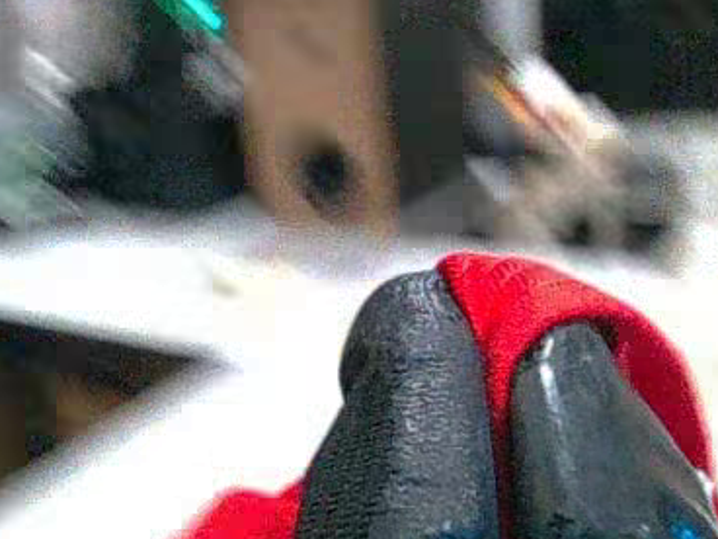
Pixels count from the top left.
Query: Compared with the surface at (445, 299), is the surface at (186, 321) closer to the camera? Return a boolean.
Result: false
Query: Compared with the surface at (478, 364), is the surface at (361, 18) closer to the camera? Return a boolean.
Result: false
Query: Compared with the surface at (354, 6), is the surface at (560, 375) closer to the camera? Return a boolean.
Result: true
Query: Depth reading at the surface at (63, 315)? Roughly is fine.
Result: Somewhere near 90 centimeters.
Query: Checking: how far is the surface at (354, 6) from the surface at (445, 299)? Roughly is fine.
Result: Estimated: 89 centimeters.
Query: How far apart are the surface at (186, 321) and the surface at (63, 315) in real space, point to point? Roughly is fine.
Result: 15 centimeters
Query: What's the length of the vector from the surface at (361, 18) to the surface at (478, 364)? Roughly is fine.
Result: Around 90 centimeters.
